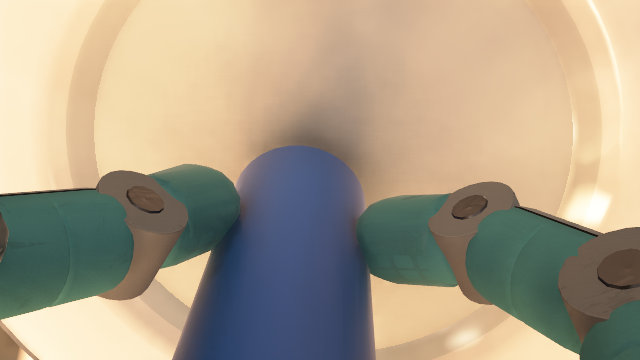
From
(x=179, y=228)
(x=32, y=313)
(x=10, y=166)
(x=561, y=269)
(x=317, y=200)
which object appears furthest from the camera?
(x=32, y=313)

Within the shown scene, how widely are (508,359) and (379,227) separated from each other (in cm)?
10.8

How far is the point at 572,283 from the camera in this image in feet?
0.319

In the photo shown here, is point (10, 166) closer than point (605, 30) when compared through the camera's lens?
No

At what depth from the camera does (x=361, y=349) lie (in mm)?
115

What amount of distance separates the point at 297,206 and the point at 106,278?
0.163 feet

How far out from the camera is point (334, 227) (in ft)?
0.476

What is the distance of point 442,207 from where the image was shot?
0.137 metres

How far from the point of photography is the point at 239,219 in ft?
0.487

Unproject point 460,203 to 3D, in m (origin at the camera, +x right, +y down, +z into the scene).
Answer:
(0.031, 0.005, 0.134)

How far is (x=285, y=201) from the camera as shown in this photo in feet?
0.491

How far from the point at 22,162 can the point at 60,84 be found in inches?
1.15

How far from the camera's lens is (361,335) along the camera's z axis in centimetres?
11.9

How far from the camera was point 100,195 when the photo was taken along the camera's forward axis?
0.384ft

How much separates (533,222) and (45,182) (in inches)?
6.02

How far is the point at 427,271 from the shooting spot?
5.43 inches

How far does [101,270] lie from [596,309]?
0.084 metres

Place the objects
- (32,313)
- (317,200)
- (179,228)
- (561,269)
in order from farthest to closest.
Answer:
(32,313)
(317,200)
(179,228)
(561,269)

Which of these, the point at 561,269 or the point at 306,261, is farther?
the point at 306,261

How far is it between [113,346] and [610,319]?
18.5 cm

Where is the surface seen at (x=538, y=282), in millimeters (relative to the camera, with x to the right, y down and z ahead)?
(38, 18, 106)

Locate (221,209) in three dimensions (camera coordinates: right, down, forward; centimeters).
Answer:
(-2.3, 0.7, 14.3)

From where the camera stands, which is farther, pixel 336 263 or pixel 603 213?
pixel 603 213
